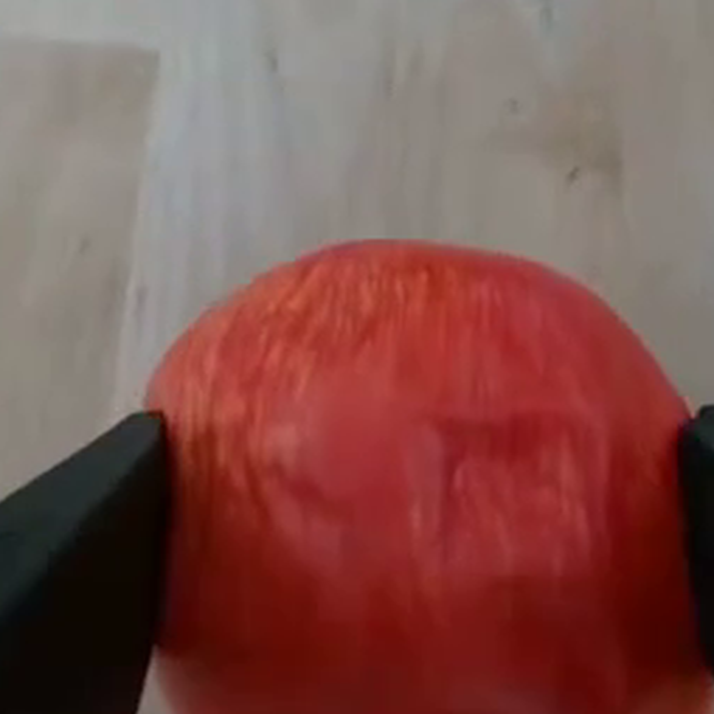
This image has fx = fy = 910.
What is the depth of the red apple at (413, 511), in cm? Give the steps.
Real size ≈ 5.2 cm
Endpoints: (176, 520), (679, 503)
Size in the image = sqrt((679 - 176)^2 + (520 - 503)^2) = 503 px
Distance = focal length * real size / size in the image = 910 * 5.2 / 503 = 9.4 cm
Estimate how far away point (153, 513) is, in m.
0.092
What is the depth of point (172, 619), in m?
0.094
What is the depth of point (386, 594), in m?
0.086
